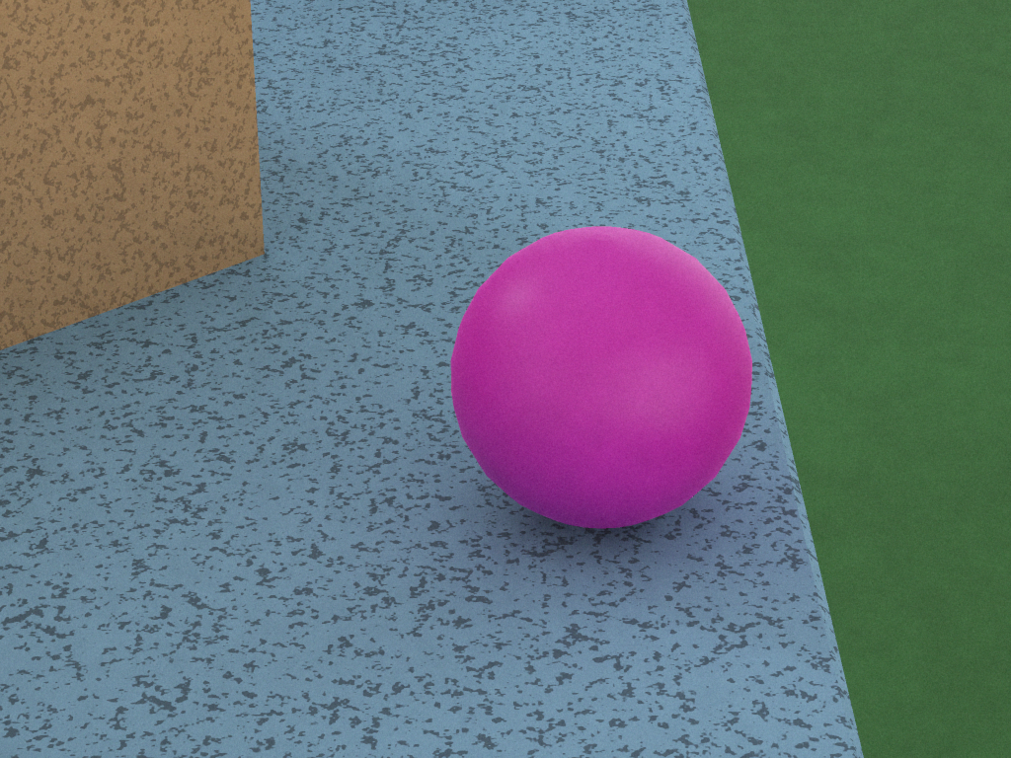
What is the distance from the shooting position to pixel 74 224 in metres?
0.553

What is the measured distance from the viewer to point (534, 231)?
60.8 cm

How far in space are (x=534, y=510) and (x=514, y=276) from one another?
0.145ft

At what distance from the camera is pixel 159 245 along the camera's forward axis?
57.2cm

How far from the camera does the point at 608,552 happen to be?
0.467 m

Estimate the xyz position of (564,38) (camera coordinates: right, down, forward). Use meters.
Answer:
(0.017, -0.101, 0.741)

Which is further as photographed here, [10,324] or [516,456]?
[10,324]

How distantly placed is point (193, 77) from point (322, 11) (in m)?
0.208

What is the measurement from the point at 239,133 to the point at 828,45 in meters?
3.074

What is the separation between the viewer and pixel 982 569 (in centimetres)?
224.7

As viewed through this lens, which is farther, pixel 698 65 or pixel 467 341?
pixel 698 65

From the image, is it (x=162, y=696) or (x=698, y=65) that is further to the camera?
(x=698, y=65)

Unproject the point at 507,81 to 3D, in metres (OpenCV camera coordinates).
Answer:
(0.001, -0.084, 0.707)

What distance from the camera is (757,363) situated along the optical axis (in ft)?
1.771

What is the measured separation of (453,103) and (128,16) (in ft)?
0.526

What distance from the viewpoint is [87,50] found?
0.541m

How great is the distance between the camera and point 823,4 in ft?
12.315

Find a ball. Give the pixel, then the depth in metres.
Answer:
(601, 377), 0.441 metres
